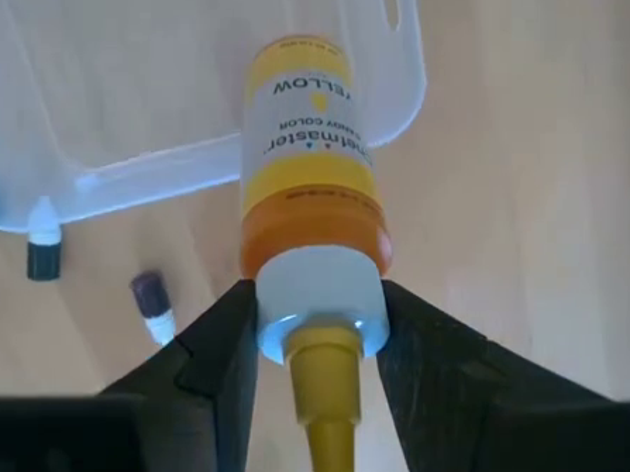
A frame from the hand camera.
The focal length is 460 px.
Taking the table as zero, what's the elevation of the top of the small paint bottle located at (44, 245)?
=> about 1.6 centimetres
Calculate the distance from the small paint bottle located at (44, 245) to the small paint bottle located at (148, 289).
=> about 6.4 centimetres
